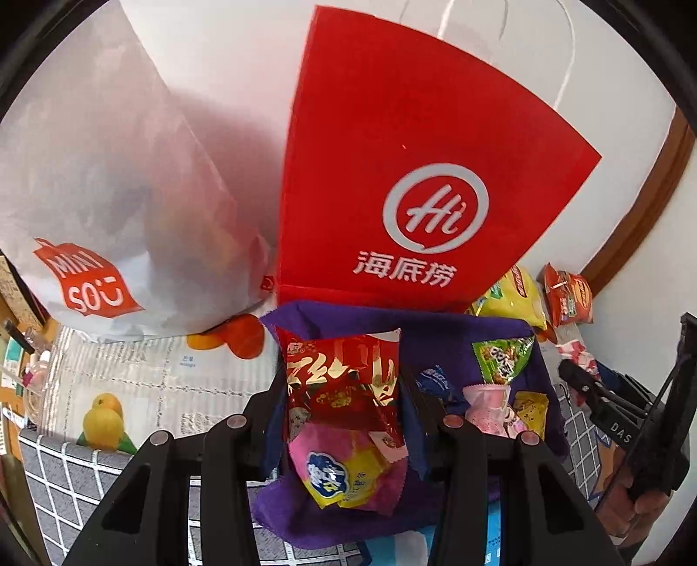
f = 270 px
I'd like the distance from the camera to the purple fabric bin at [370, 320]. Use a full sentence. The estimated depth of the purple fabric bin at [370, 320] from the camera is 270 millimeters.
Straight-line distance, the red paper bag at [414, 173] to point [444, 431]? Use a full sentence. The estimated distance from point [444, 431] to the red paper bag at [414, 173] is 149 millimeters.
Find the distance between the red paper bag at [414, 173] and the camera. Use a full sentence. The picture puts the red paper bag at [414, 173] at a depth of 155 millimeters.
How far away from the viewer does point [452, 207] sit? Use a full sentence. From the viewpoint of this photo, point [452, 207] is 178 millimeters away.
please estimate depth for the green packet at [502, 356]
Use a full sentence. The camera's distance to the green packet at [502, 356] comes out to 280 millimeters.
